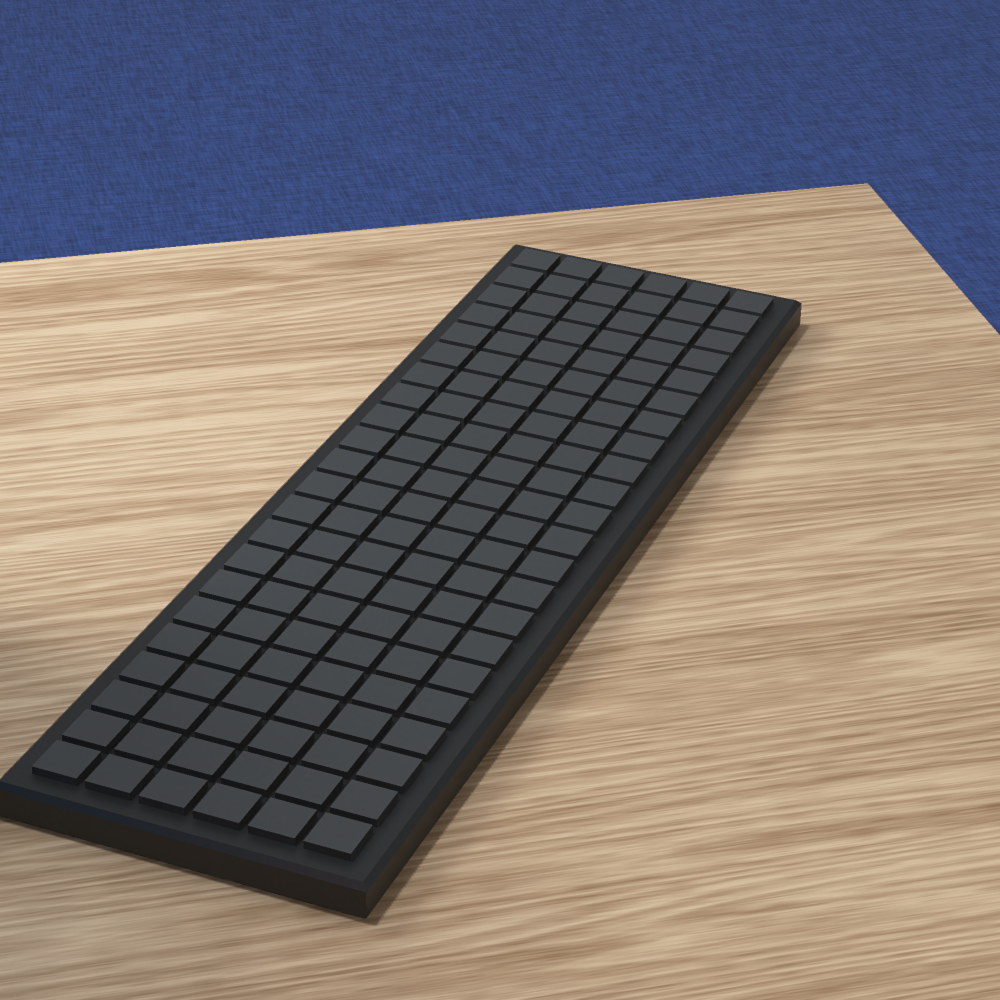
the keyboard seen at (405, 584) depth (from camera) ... 1.050 m
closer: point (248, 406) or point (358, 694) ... point (358, 694)
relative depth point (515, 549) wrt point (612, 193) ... -2.021 m
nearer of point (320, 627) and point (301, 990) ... point (301, 990)
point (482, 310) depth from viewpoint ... 1.232 m
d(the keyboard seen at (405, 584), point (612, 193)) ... 2.077 m
